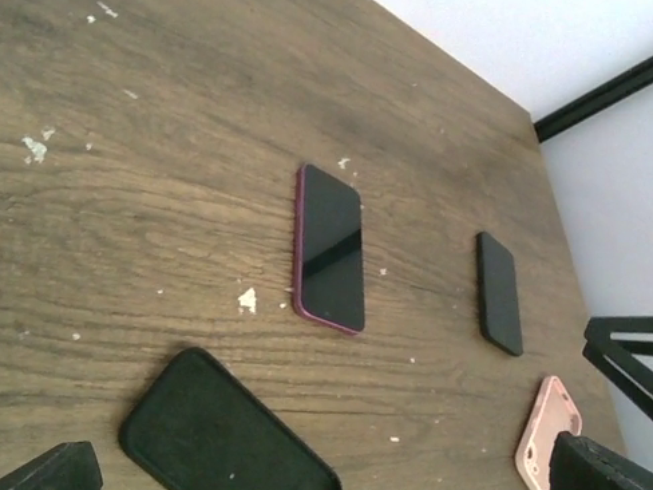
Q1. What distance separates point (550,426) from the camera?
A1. Close to 584 mm.

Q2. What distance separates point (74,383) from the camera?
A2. Close to 274 mm.

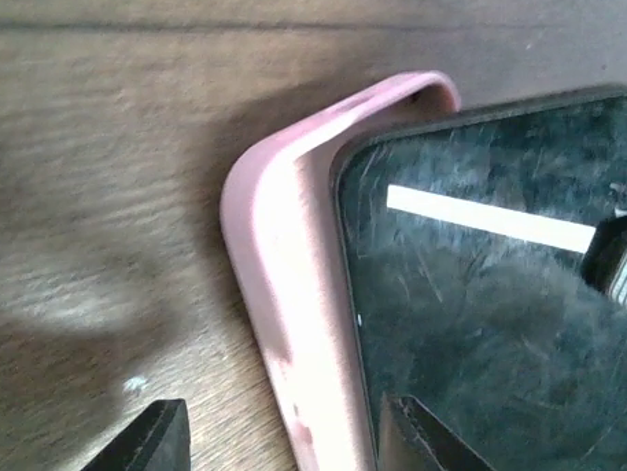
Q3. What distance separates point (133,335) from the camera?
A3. Close to 99 mm.

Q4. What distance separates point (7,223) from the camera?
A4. Close to 80 mm.

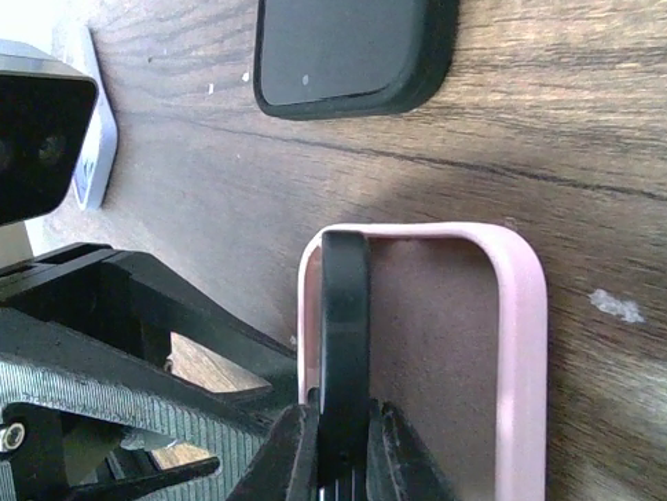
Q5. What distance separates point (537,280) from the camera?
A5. Close to 98 mm.

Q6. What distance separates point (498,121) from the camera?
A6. Close to 112 mm.

